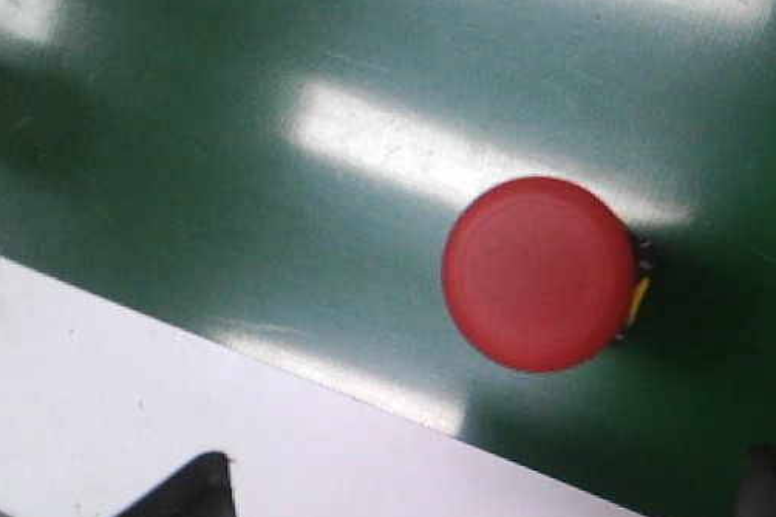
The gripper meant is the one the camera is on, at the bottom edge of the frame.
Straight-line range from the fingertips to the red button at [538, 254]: 4.2 centimeters.
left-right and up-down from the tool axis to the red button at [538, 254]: 0.6 centimeters to the right; 3.2 centimeters up.
